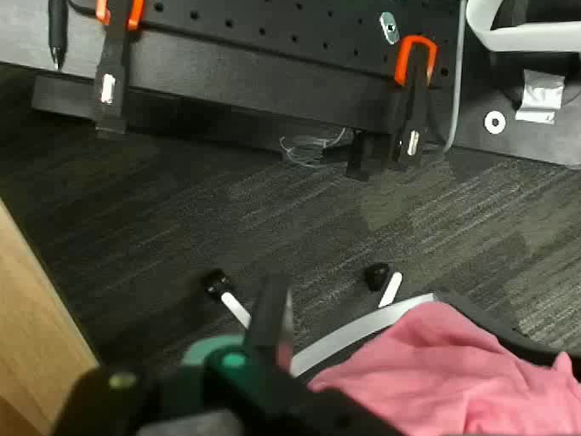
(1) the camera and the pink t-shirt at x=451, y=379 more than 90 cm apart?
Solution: Nope.
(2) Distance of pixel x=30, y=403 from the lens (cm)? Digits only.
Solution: 68.6
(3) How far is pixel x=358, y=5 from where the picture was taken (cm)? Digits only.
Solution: 49.6
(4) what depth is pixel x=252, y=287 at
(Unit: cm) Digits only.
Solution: 147.8
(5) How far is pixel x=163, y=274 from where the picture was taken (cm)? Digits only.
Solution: 143.7
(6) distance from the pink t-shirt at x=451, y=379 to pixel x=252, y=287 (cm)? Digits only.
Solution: 109.2
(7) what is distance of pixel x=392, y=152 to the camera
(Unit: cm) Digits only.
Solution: 49.3
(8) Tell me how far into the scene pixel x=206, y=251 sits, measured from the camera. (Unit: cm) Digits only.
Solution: 145.4
